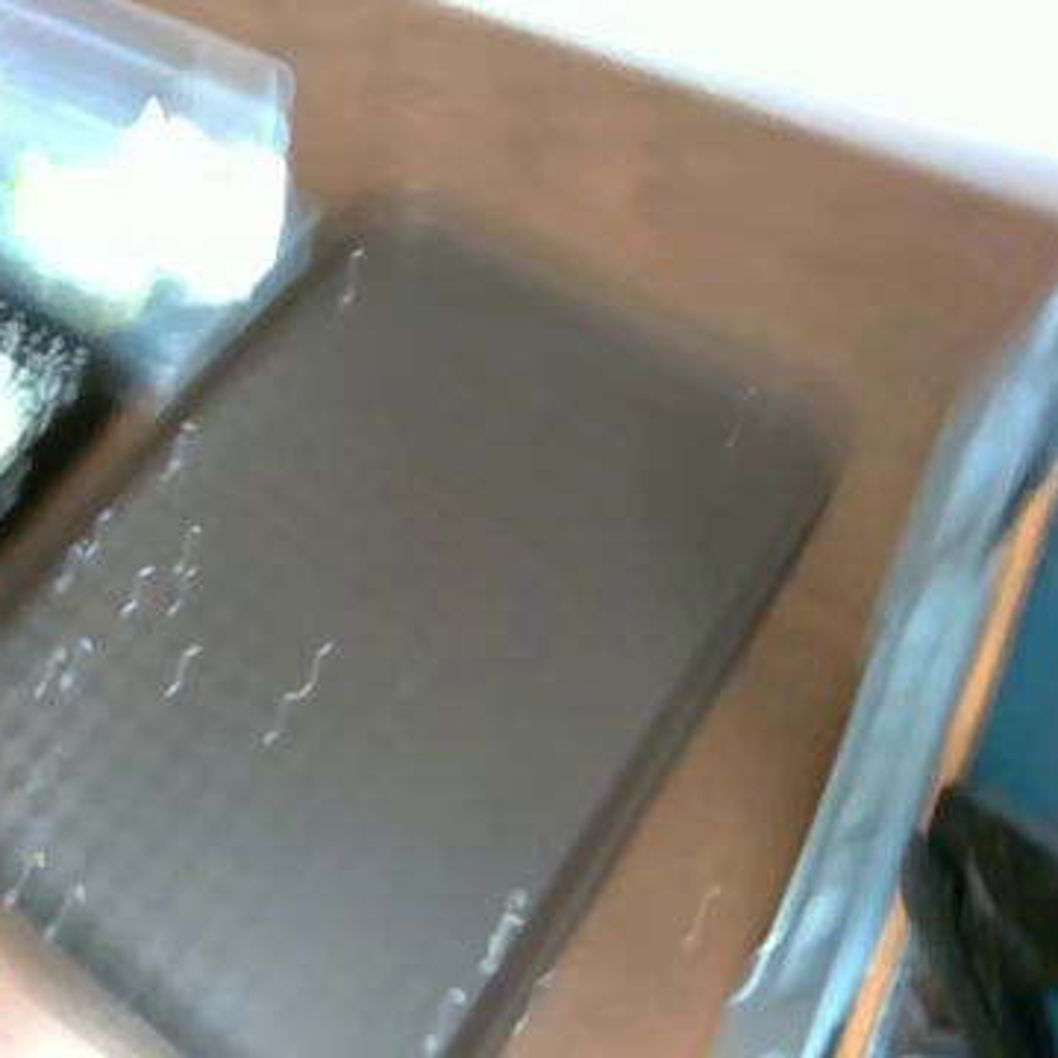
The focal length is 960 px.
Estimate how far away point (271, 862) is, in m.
0.393
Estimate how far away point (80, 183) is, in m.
0.561
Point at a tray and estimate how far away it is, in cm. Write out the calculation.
Position in the image: (304, 739)
Endpoints: (124, 993), (554, 285)
Apparent size = √((554 - 124)² + (993 - 285)²) = 828 px
Actual size ≈ 38.9 cm
Distance from the camera = focal length × actual size / apparent size = 960 × 38.9 / 828 = 45.1 cm
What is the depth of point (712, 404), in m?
0.474
